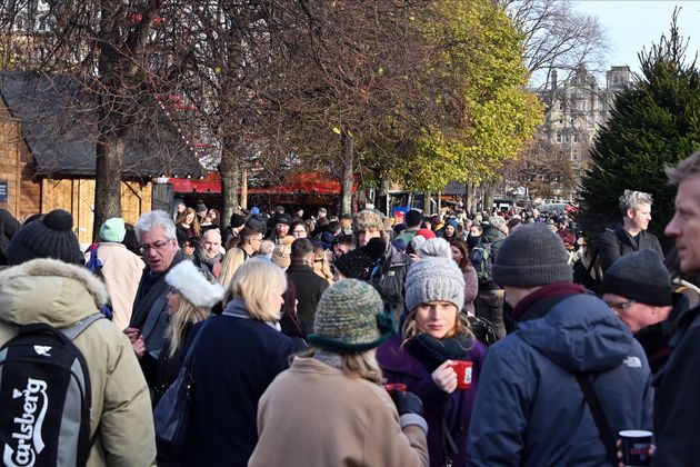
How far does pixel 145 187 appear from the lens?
29328mm

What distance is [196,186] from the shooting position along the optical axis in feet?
140

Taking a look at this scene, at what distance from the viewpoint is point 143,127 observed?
15.6m

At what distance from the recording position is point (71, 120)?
49.9 ft

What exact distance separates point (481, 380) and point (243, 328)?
170cm

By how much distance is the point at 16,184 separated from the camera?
1022 inches

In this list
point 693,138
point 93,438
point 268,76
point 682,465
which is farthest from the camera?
point 268,76

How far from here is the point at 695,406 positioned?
261cm

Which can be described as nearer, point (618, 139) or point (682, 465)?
point (682, 465)

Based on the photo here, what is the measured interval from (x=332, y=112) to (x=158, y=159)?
3.66 meters

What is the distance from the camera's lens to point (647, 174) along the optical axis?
12.7 meters

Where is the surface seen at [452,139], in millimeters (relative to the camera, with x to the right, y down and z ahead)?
(3058, -2794, 31109)

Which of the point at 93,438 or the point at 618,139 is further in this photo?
the point at 618,139

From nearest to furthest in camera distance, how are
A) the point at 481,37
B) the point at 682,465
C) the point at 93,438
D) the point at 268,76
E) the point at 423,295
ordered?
the point at 682,465, the point at 93,438, the point at 423,295, the point at 268,76, the point at 481,37

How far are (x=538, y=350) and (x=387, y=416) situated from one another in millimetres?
572

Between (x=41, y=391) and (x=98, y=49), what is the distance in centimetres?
1180

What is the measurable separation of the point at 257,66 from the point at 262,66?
0.31ft

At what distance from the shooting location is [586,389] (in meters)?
3.58

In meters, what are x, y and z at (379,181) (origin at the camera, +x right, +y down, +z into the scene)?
(1.03, -1.81, 36.56)

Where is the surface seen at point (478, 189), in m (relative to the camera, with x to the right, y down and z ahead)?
(8.49, -2.90, 69.12)

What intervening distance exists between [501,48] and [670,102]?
2630cm

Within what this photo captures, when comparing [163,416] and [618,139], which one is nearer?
[163,416]

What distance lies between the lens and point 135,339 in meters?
6.22
